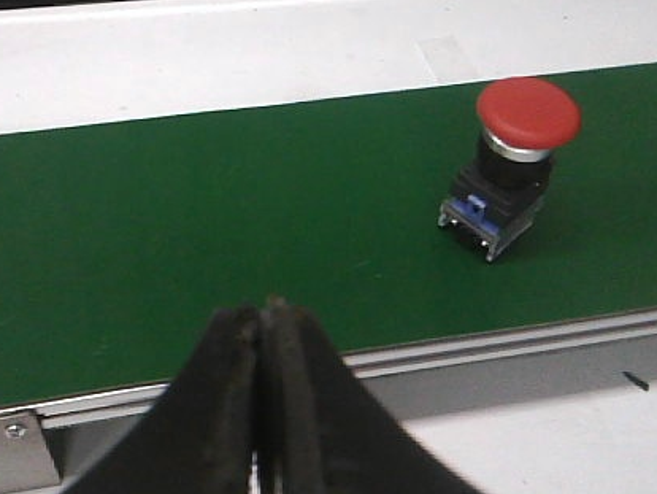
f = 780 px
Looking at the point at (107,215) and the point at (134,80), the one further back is the point at (134,80).
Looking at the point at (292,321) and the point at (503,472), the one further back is the point at (503,472).
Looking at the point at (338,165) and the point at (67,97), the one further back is the point at (67,97).
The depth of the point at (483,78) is 53.4 cm.
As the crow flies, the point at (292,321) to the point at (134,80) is 43.5 cm.
